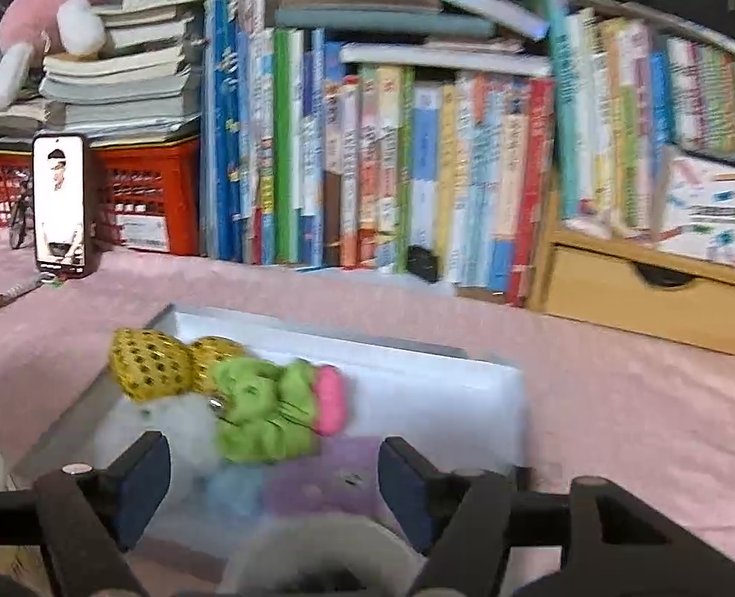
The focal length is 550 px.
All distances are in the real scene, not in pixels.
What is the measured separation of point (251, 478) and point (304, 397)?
59mm

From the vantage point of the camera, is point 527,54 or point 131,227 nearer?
point 527,54

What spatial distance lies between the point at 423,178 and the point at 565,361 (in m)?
0.233

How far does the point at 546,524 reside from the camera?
0.085 m

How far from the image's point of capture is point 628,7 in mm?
441

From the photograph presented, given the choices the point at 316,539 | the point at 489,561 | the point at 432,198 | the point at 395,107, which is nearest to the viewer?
the point at 489,561

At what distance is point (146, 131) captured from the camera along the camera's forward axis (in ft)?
1.678

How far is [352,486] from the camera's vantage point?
0.291 metres

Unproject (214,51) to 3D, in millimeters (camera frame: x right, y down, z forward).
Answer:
(-145, -248, 501)

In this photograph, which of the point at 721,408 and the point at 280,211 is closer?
the point at 721,408

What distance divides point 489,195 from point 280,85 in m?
0.236

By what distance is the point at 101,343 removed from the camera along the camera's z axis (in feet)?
1.469

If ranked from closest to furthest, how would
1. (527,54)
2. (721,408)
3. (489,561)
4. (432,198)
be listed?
(489,561) < (721,408) < (527,54) < (432,198)

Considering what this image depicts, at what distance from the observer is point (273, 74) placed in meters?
0.516

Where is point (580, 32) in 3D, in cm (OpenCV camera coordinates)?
(21.3, -25.2, 46.6)

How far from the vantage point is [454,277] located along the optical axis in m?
0.598

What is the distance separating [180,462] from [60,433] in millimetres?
86

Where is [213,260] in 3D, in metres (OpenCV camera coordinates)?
(-0.164, -0.041, 0.580)

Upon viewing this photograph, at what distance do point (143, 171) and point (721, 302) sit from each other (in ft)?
2.020

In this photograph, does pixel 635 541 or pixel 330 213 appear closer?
pixel 635 541

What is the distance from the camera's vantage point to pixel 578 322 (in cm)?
52.7

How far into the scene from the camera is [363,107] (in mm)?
532

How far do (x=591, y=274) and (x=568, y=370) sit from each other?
4.03 inches
